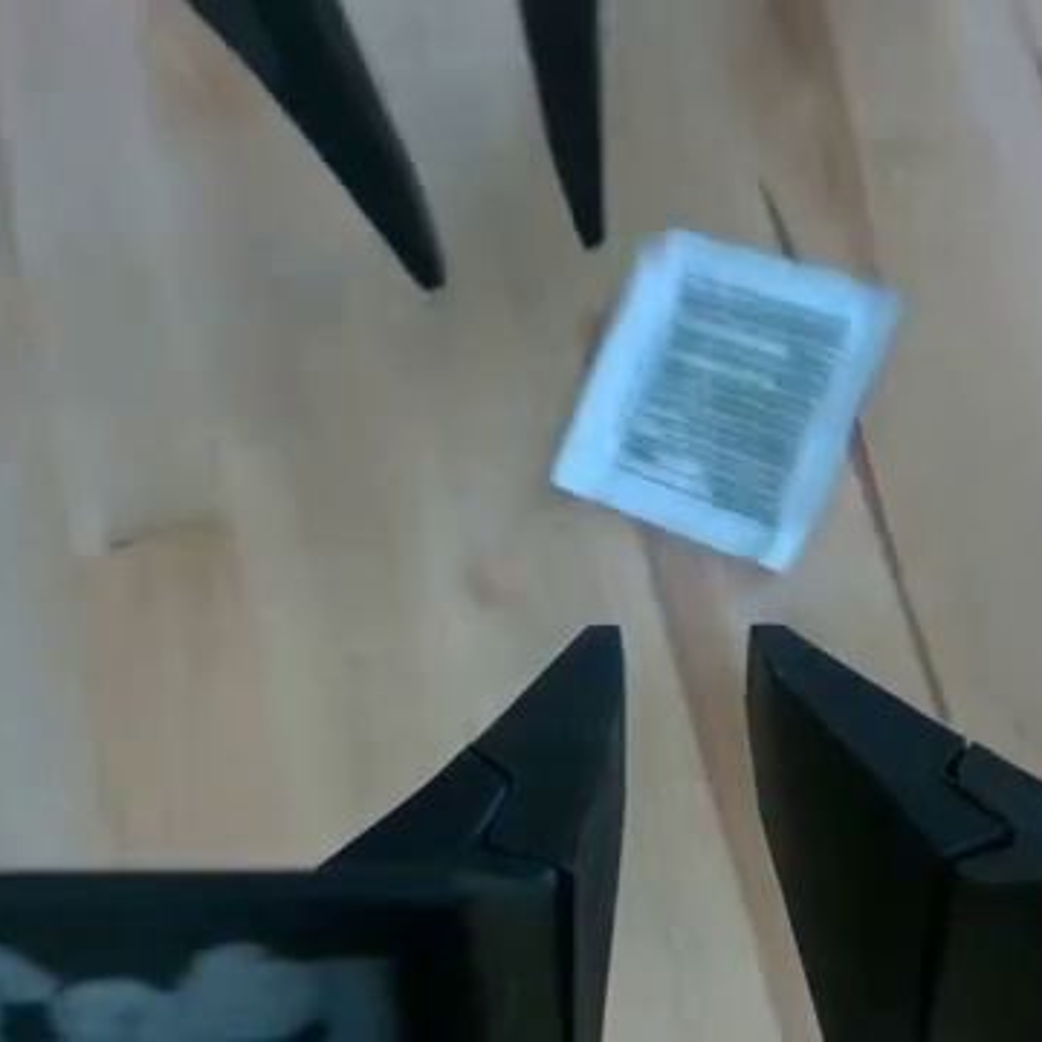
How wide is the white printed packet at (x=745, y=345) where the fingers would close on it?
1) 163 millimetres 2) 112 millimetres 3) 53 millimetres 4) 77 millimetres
3
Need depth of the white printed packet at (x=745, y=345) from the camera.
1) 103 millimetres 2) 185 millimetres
2
